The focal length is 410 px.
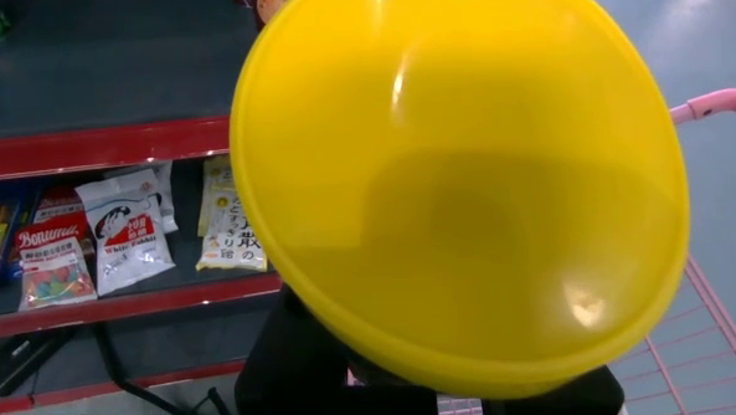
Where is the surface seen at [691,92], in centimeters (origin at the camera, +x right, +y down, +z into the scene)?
(154.0, -54.7, 192.4)

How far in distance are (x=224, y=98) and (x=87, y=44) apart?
0.20 m

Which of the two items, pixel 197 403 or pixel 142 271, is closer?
pixel 142 271

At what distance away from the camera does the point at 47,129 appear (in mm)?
399

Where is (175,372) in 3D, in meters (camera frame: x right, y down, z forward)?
(-0.509, 0.437, 1.072)

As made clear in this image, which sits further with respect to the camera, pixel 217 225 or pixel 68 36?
pixel 217 225

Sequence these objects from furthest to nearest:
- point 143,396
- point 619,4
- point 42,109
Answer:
1. point 619,4
2. point 143,396
3. point 42,109

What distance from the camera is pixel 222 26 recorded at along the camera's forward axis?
1.634 feet

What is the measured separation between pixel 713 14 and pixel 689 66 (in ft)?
1.63

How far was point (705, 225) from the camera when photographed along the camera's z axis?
1493 mm

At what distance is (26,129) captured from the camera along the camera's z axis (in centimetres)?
39.8

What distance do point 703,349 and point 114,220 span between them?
1.64 metres

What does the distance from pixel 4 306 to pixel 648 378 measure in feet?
5.16

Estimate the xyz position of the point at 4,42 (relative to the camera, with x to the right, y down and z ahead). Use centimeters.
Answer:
(-42.0, -19.1, 47.6)

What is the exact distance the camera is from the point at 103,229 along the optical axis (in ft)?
2.52

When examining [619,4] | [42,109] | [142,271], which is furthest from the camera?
[619,4]

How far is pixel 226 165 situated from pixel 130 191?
188 mm

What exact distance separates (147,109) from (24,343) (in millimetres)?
1027

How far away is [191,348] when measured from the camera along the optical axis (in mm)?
1093

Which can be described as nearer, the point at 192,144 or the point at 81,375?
the point at 192,144

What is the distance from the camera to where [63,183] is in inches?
33.93

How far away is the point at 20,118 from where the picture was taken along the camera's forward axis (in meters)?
0.41

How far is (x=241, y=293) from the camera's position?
78.2 cm
